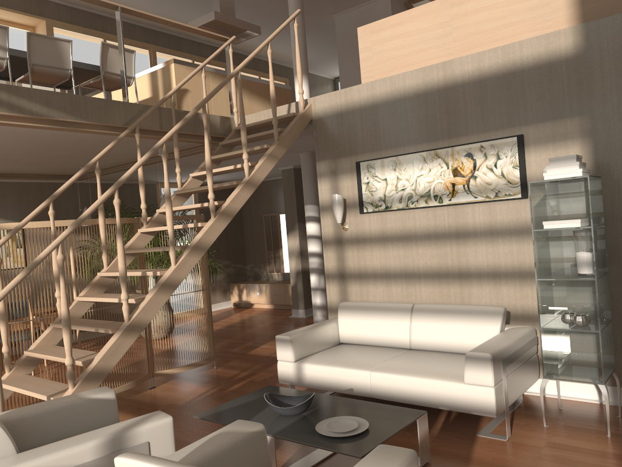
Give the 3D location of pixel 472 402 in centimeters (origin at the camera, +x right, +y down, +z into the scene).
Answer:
(99, 104, 332)

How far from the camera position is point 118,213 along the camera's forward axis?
3654 mm

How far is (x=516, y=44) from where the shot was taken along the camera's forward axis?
4100 mm

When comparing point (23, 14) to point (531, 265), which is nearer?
point (531, 265)

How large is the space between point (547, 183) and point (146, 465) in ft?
10.4

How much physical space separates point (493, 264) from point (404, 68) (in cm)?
195

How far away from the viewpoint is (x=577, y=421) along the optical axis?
357cm

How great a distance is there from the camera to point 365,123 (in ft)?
16.3

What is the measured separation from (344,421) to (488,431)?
1.10 metres

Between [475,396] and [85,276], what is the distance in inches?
260

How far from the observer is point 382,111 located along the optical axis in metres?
4.86

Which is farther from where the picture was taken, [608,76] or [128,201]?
[128,201]

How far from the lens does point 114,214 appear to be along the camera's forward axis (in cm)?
746

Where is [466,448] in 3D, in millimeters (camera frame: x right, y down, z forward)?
(950, 1310, 3285)

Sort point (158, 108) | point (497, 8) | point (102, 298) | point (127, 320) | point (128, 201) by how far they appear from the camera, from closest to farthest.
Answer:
point (127, 320) < point (102, 298) < point (497, 8) < point (158, 108) < point (128, 201)

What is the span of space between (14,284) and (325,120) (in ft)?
10.4

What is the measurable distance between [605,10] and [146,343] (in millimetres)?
4737

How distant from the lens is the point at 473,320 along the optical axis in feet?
13.0

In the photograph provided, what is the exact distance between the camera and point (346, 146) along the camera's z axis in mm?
5126

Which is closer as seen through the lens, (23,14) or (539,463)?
(539,463)

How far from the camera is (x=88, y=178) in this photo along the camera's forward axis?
7.36 m

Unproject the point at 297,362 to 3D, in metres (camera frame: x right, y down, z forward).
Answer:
(-0.11, 1.01, 4.22)

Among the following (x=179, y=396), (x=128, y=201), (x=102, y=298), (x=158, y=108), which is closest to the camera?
(x=102, y=298)
